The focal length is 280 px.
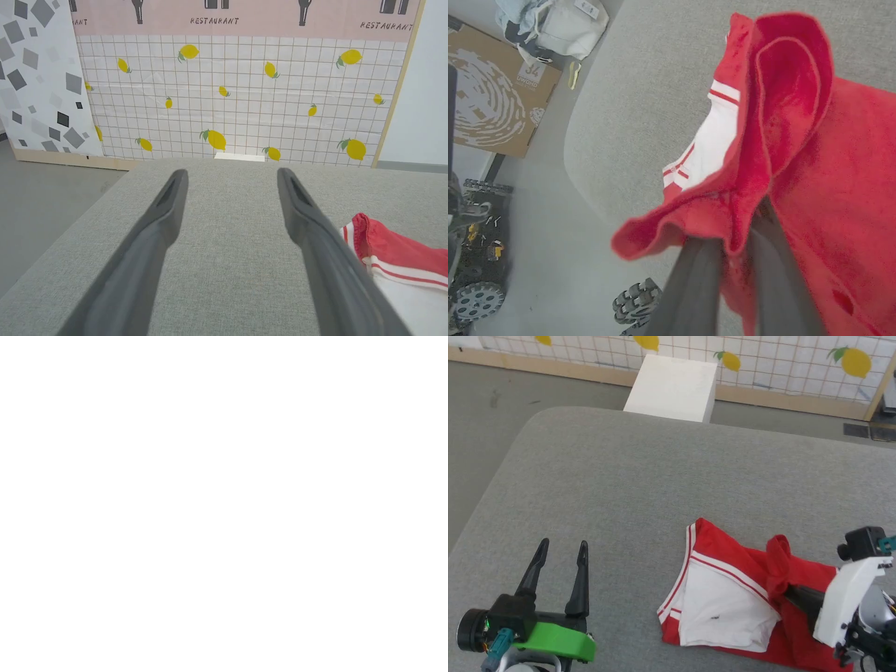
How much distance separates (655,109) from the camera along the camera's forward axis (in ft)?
0.997

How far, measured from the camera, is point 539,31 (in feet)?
3.953

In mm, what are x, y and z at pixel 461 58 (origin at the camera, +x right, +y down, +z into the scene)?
(-908, -479, 1323)

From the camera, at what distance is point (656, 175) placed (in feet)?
0.927

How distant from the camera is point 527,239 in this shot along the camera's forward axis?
1345 millimetres

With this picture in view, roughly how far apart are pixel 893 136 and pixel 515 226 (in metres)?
1.615

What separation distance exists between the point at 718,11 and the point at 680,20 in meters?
0.058

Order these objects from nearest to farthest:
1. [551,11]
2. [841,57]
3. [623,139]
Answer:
[841,57] < [623,139] < [551,11]

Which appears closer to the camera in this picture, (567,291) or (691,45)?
(691,45)

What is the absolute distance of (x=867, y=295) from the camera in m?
0.113

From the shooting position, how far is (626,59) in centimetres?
38.1

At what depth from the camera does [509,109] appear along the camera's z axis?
1.492m

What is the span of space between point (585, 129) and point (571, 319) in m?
0.794

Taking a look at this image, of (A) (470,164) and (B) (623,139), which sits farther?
(A) (470,164)

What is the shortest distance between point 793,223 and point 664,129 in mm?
178

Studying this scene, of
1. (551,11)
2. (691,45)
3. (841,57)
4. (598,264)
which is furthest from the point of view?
(551,11)

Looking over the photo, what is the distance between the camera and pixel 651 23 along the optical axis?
35.7 centimetres

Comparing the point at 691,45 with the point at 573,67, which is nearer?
the point at 691,45

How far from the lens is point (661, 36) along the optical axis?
331 millimetres

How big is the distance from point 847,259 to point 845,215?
2.1 centimetres

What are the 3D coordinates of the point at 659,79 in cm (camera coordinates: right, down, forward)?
(-1.4, -9.8, 31.1)

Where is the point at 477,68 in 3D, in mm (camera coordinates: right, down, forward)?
(-868, -450, 1366)

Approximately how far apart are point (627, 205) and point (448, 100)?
0.172m
